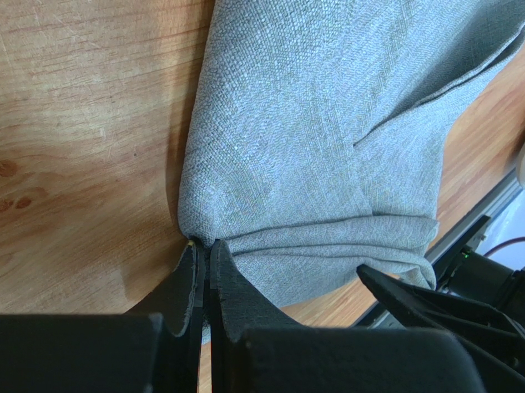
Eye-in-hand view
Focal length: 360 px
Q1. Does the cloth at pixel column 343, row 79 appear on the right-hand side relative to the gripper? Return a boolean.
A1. true

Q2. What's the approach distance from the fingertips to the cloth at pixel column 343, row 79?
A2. The cloth at pixel column 343, row 79: 0.065 meters.

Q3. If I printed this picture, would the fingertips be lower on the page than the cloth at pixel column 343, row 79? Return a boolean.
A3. True.

